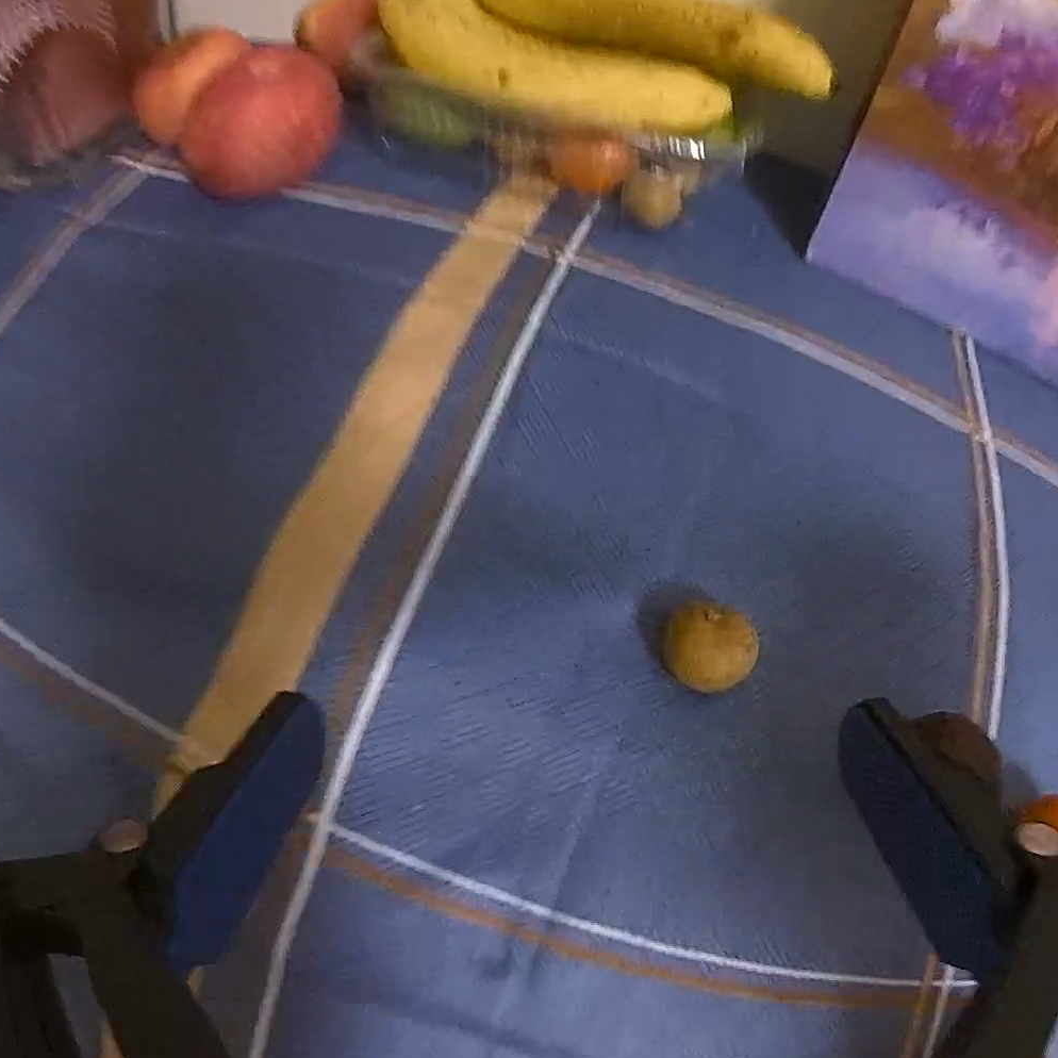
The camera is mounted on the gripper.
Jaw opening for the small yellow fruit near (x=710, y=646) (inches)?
1.1
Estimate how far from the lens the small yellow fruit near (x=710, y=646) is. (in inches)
6.6
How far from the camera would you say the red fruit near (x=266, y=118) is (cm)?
21.1
